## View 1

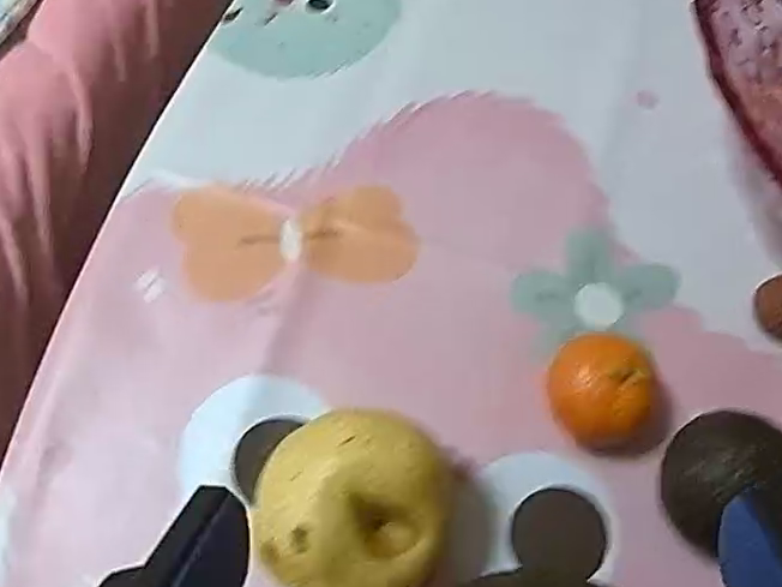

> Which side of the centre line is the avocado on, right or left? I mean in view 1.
Right
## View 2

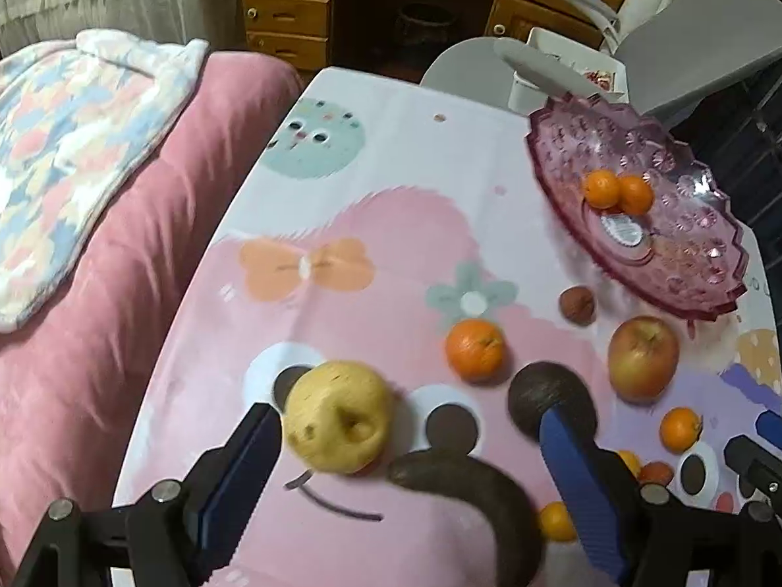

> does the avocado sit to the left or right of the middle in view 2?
Right
